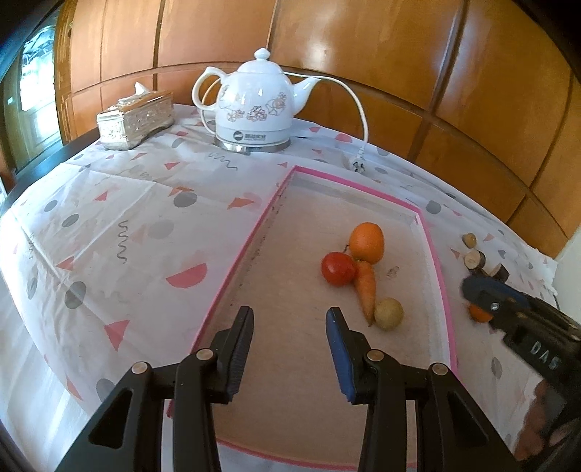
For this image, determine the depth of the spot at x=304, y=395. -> About 12.7 cm.
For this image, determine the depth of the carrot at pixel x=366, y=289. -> About 17.9 cm.
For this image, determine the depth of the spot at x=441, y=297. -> About 17.2 cm.
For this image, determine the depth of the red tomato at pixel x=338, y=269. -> About 18.0 cm.
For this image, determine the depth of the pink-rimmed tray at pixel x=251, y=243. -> About 18.3 cm.
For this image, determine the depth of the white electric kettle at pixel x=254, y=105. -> About 29.8 cm.
